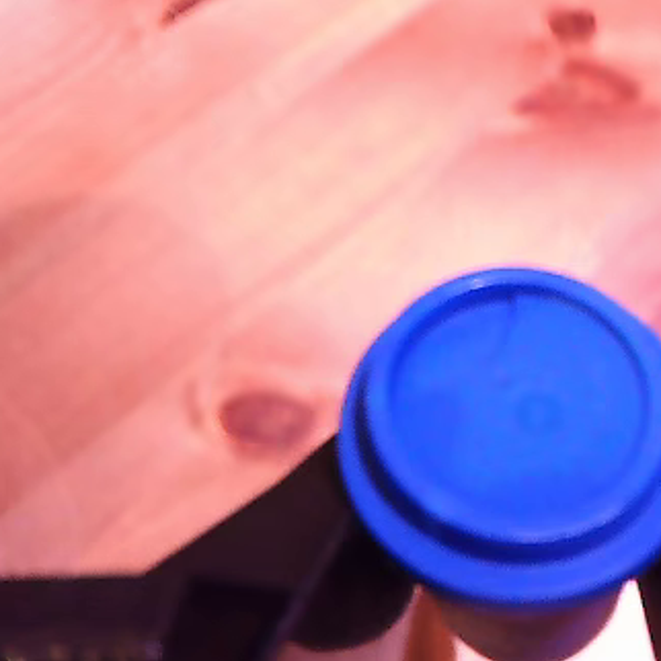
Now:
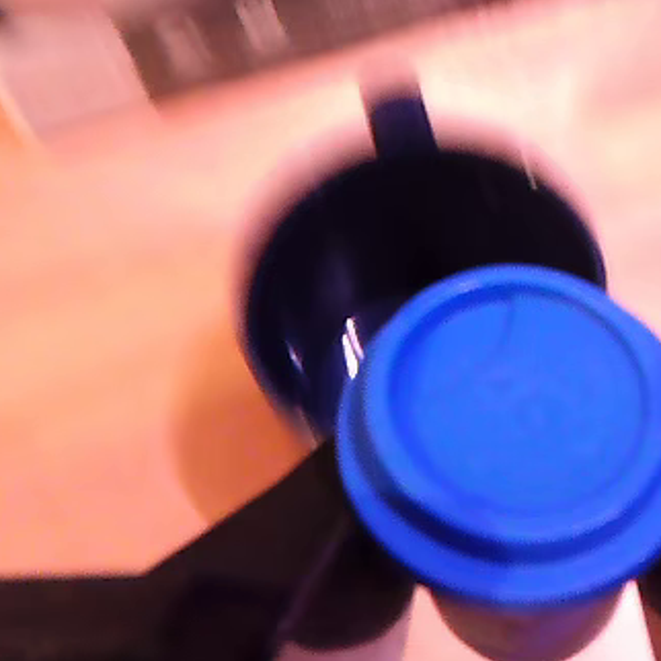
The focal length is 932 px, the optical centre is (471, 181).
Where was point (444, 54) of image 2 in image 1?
out of view
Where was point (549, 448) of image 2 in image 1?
moved
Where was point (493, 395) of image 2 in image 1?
moved
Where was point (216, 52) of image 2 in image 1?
out of view
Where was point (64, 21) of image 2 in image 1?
out of view
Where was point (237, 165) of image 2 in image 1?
out of view
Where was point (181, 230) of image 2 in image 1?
out of view
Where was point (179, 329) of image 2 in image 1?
out of view
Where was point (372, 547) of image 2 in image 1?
on the gripper
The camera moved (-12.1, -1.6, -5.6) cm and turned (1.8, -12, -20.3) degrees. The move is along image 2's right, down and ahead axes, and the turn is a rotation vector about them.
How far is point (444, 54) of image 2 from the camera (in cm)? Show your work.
Same point in image 1: out of view, so can't triangulate
Depth by eye ≈ 35.8 cm
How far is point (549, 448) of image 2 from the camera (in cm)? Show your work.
Same point in image 1: it moved, so can't triangulate
Depth by eye ≈ 8.1 cm
